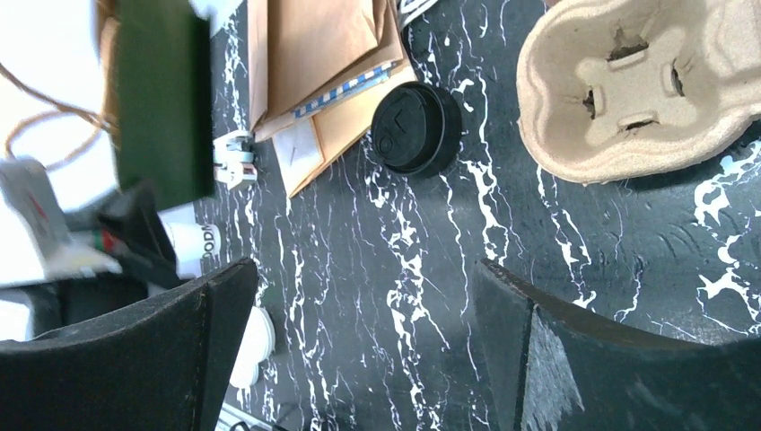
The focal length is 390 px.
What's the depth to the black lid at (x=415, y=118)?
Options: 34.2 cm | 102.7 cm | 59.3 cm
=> 34.2 cm
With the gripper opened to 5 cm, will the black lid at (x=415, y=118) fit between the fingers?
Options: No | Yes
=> No
